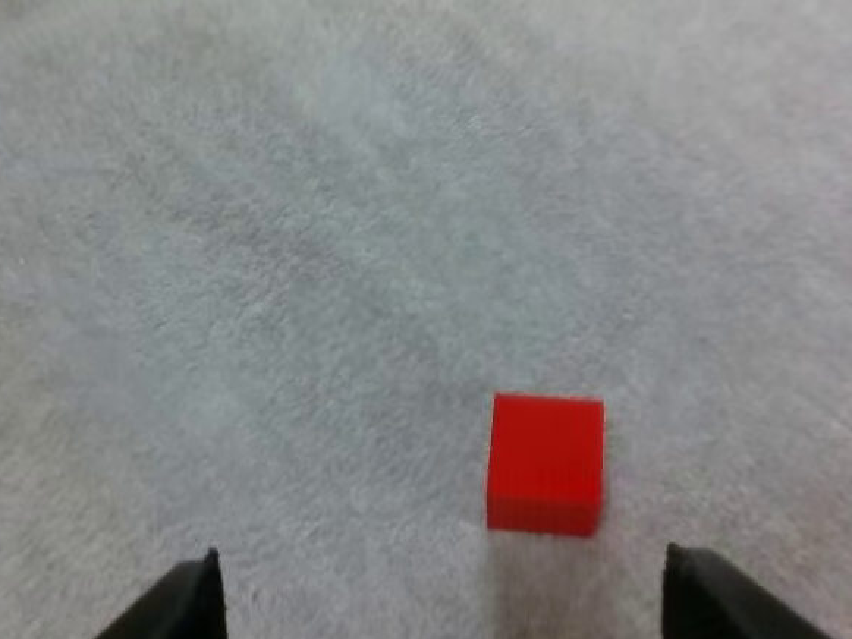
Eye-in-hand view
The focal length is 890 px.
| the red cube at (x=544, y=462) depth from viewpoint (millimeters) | 299 |
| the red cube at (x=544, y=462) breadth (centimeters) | 4 |
